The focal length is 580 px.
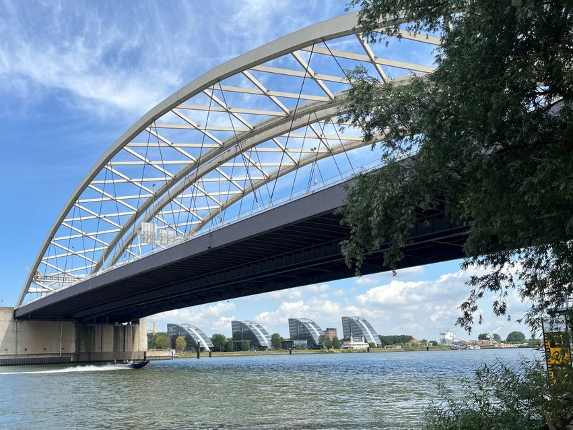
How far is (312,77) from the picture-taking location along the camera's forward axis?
114ft

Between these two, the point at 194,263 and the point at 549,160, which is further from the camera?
the point at 194,263

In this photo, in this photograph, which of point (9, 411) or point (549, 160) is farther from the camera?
point (9, 411)

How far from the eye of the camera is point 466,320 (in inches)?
524

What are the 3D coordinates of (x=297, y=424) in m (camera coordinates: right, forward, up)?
(0.34, 18.49, -6.71)

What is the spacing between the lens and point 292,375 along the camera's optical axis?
152ft

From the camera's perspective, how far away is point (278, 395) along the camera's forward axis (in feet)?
93.2

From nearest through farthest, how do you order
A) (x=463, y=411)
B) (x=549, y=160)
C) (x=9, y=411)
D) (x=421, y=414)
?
(x=549, y=160)
(x=463, y=411)
(x=421, y=414)
(x=9, y=411)

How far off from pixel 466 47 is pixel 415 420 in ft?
40.6

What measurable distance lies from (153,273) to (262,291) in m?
12.4

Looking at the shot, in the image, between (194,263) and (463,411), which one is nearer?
(463,411)

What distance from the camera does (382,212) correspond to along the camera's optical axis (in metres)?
12.1

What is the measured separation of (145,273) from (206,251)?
14112 mm

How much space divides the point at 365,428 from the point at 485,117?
35.1 feet

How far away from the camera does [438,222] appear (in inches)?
1242

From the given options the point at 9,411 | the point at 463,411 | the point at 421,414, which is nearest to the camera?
the point at 463,411

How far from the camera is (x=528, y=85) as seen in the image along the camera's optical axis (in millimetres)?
9605

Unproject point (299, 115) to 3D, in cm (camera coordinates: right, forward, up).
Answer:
(93, 4243, 732)

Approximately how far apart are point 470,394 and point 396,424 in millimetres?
5935

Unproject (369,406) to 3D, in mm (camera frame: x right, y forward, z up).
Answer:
(3291, 22863, -7543)

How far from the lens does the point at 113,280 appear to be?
5826cm

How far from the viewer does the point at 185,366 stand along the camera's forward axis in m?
74.6

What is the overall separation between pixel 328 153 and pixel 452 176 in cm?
3968
